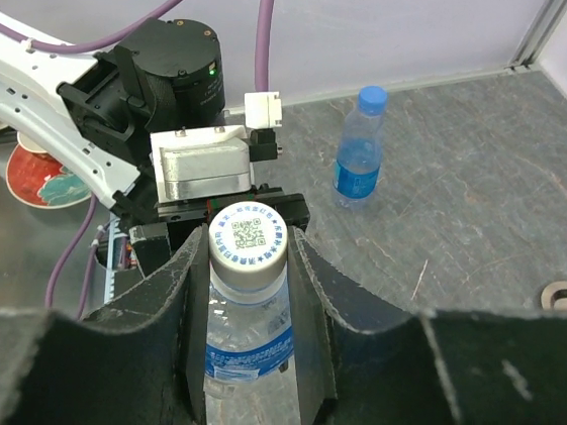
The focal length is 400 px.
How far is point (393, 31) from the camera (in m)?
0.747
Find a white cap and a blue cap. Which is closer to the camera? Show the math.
White cap: pixel (249, 235), depth ≈ 13.8 cm
Blue cap: pixel (371, 98), depth ≈ 45.2 cm
Depths: 13.8 < 45.2
Closer: white cap
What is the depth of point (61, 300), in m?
0.569
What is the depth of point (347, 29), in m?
0.730
